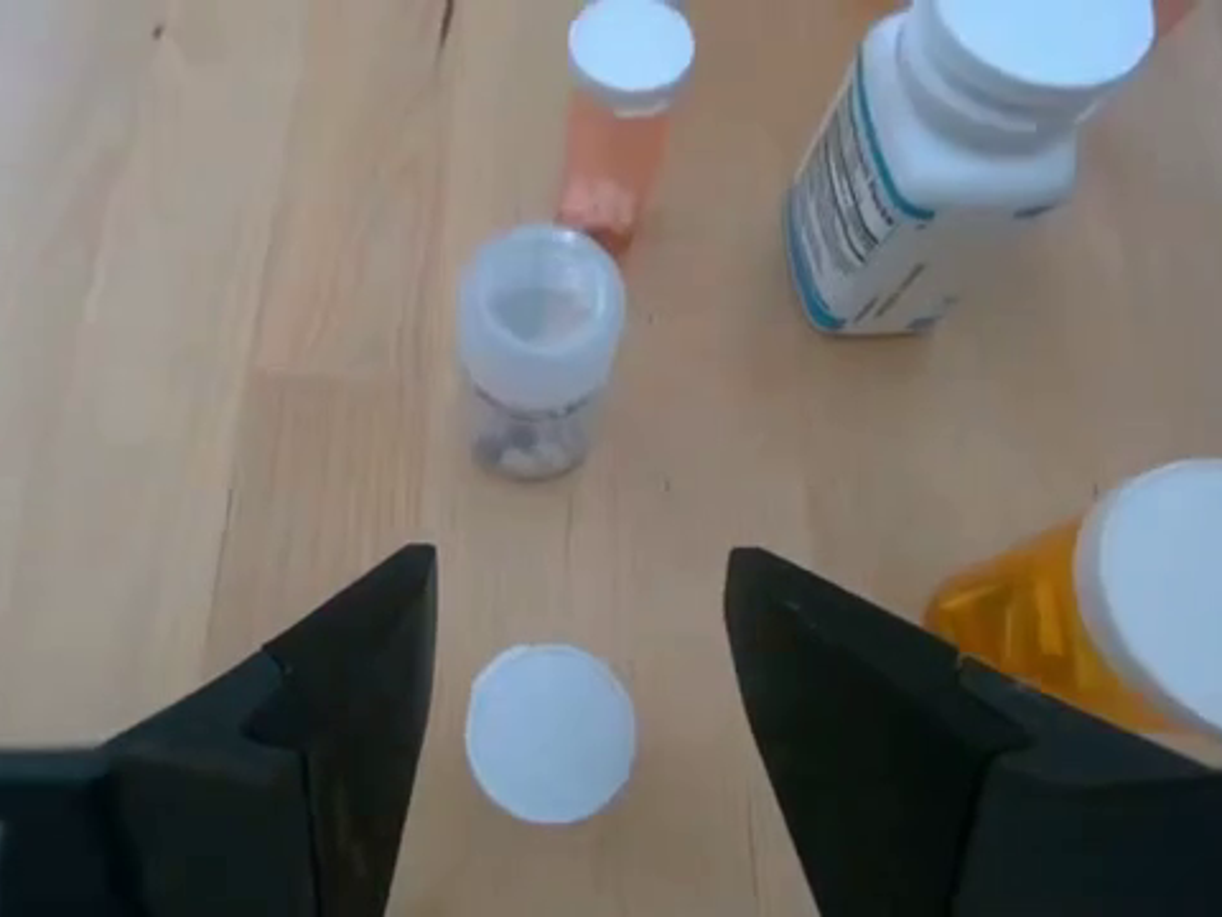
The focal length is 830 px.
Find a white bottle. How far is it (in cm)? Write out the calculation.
Location: (938, 164)
Endpoints: (844, 87), (1056, 204)
Size in pixels = √((1056 − 844)² + (204 − 87)²) = 242 px
Real size ≈ 4.9 cm
Depth = focal length × real size / size in pixels = 830 × 4.9 / 242 = 16.8 cm
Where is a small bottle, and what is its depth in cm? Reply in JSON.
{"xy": [632, 59], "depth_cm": 17.0}
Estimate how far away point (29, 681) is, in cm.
18.5
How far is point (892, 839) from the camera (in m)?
0.07
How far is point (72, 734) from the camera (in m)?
0.18
